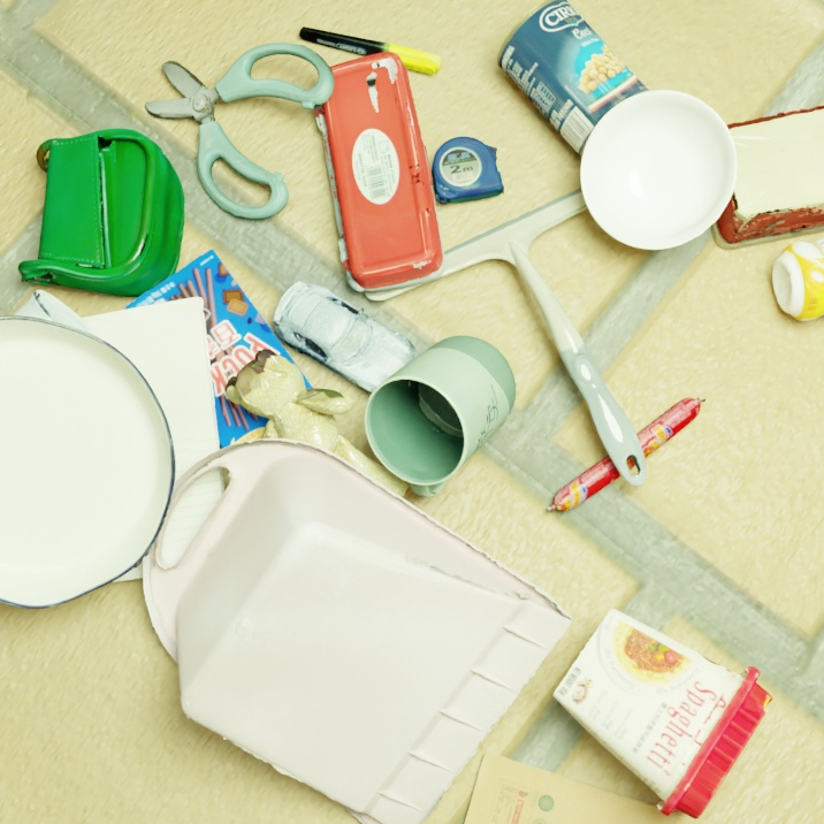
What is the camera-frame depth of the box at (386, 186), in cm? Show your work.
Edges: (358, 57), (398, 286)
Actual size parallel to the image plane ≈ 18.9 cm
Size in pixels = sqrt((398 - 358)^2 + (286 - 57)^2) = 232 px
Focal length ≈ 1060 px
Distance from the camera = focal length * actual size / size in pixels = 1060 * 18.9 / 232 = 86.4 cm
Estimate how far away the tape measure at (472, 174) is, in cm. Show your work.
Edges: (431, 173), (500, 173)
Actual size parallel to the image plane ≈ 5.6 cm
Size in pixels = 500 - 431 = 69 px
Distance from the camera = focal length * actual size / size in pixels = 1060 * 5.6 / 69 = 86.0 cm
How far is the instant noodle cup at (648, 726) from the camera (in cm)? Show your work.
Edges: (576, 655), (737, 758)
Actual size parallel to the image plane ≈ 13.5 cm
Size in pixels = sqrt((737 - 576)^2 + (758 - 655)^2) = 191 px
Distance from the camera = focal length * actual size / size in pixels = 1060 * 13.5 / 191 = 74.9 cm
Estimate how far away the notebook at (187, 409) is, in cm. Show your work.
Edges: (90, 315), (181, 542)
Actual size parallel to the image plane ≈ 18.9 cm
Size in pixels = sqrt((181 - 90)^2 + (542 - 315)^2) = 245 px
Distance from the camera = focal length * actual size / size in pixels = 1060 * 18.9 / 245 = 81.8 cm
